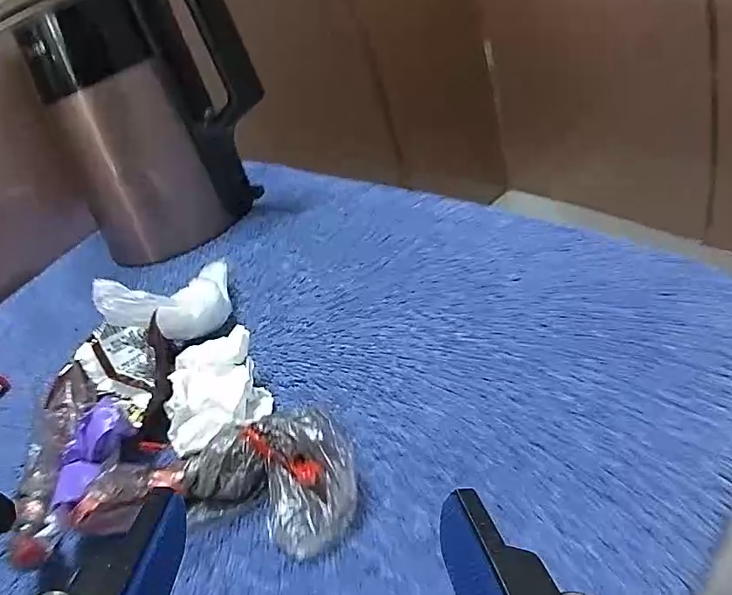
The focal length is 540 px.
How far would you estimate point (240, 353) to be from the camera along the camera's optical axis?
0.858 ft

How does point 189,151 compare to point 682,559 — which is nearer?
point 682,559

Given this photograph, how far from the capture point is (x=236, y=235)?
43.0 cm

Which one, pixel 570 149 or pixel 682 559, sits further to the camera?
pixel 570 149

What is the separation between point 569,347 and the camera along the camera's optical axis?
0.25m

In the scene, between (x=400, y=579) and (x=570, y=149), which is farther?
(x=570, y=149)

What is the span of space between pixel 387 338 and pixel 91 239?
39.6cm

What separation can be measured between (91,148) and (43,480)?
0.27m

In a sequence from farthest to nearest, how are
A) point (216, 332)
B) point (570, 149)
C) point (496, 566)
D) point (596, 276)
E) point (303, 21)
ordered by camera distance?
1. point (570, 149)
2. point (303, 21)
3. point (216, 332)
4. point (596, 276)
5. point (496, 566)

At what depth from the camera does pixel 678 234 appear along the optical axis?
88.1 centimetres

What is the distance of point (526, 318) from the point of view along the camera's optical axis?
10.64 inches

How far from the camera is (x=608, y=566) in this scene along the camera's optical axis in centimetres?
15.7

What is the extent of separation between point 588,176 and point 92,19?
2.929 feet

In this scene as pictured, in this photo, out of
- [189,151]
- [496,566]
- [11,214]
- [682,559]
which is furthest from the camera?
[11,214]

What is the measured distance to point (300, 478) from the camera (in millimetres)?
205

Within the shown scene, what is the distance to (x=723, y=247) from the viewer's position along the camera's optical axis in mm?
818

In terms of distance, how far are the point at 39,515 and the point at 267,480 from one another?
0.12 meters

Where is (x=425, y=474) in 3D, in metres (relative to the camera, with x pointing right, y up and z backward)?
(0.025, -0.071, -0.210)

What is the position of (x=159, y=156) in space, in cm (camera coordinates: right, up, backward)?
(-15.9, 11.4, -39.3)

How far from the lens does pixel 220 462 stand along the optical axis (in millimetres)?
214

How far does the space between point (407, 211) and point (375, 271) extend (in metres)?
0.07

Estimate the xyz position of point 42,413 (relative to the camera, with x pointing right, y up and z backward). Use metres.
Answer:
(-0.176, -0.060, -0.251)

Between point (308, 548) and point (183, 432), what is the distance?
3.38 inches
